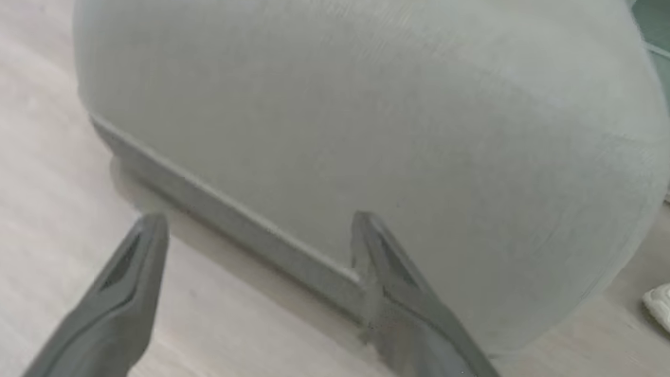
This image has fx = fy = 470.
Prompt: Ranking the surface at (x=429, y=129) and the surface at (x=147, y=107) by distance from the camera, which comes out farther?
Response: the surface at (x=147, y=107)

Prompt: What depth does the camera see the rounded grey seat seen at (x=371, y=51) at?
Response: roughly 37.8 cm

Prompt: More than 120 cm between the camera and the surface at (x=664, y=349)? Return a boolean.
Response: false

